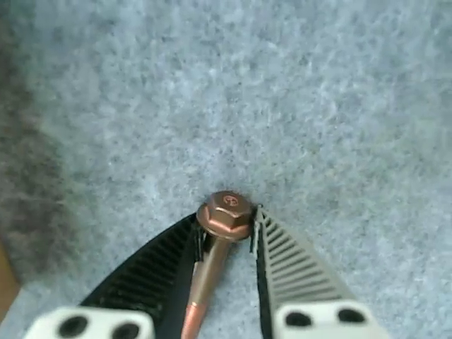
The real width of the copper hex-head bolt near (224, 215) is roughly 1.8 centimeters.
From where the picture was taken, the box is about 12.0 centimeters away.
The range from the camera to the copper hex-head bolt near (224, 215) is 11.0 centimeters.
